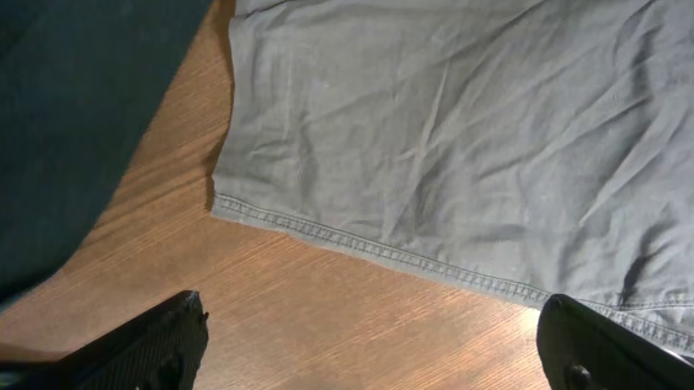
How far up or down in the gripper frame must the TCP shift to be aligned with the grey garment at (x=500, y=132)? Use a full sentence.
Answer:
The gripper's vertical error to the grey garment at (x=500, y=132), expressed in its own frame, is 0.029 m down.
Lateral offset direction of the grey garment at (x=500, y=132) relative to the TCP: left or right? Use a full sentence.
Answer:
The side of the gripper that the grey garment is on is the right.
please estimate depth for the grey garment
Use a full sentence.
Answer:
The distance between the lens and the grey garment is 0.297 m.
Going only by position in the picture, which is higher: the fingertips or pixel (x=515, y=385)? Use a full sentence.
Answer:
The fingertips are higher in the picture.
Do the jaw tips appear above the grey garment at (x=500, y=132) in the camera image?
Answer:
No.
